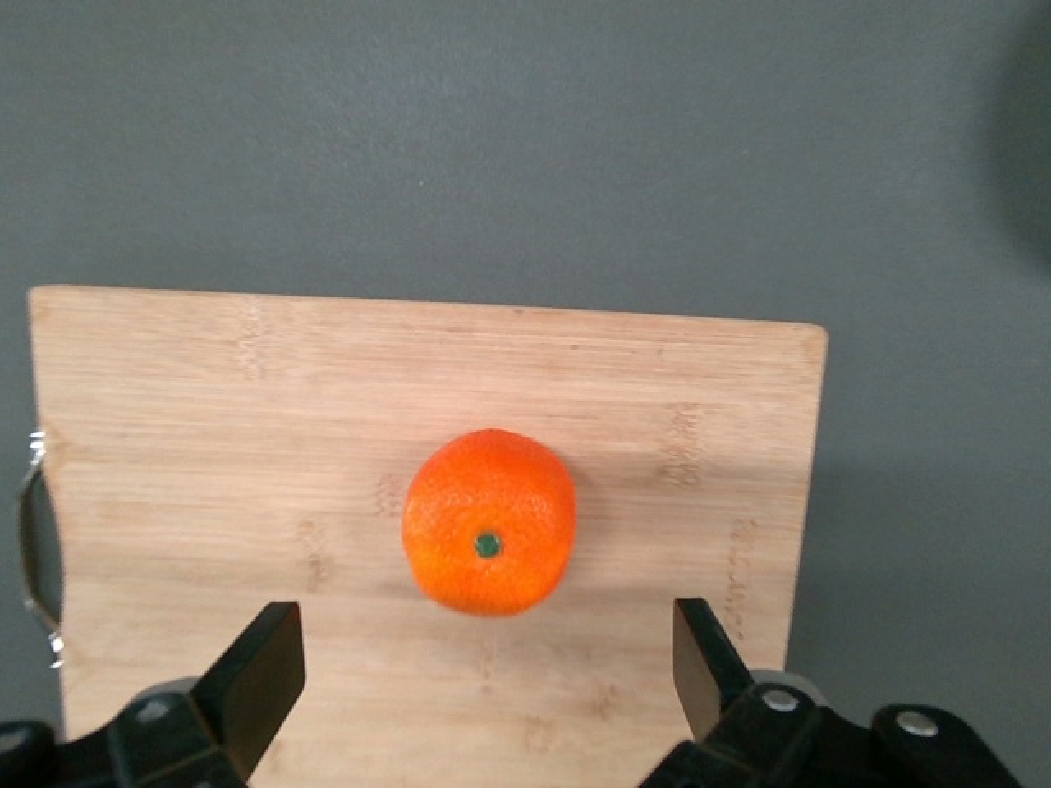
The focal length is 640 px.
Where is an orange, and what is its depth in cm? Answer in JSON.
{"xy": [490, 501], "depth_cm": 22.2}
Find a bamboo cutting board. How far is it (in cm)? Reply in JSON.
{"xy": [238, 439], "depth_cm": 27.2}
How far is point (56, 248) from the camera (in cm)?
27.0
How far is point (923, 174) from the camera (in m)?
0.27
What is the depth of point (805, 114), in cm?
26.2
